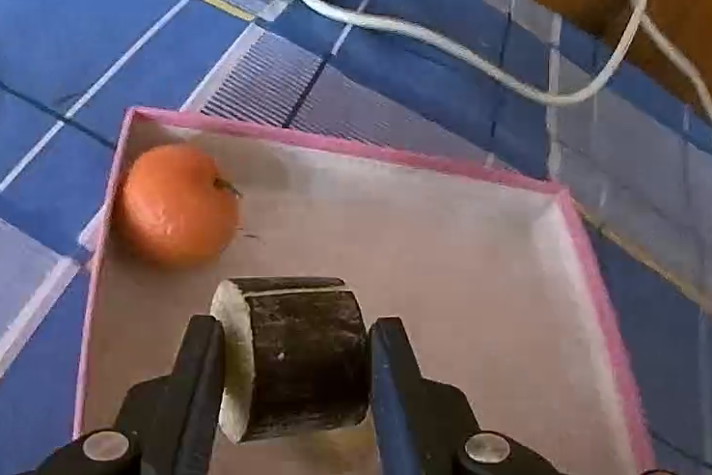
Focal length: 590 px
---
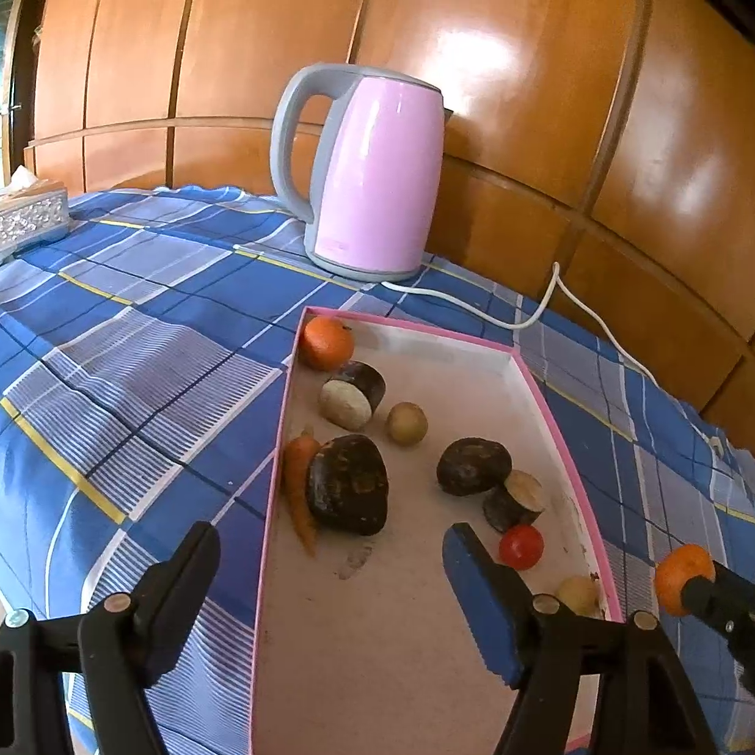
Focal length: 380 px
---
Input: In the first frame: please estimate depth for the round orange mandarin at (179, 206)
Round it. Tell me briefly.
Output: 18 centimeters, roughly.
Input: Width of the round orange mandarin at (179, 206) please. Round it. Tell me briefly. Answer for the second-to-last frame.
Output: 4 centimeters
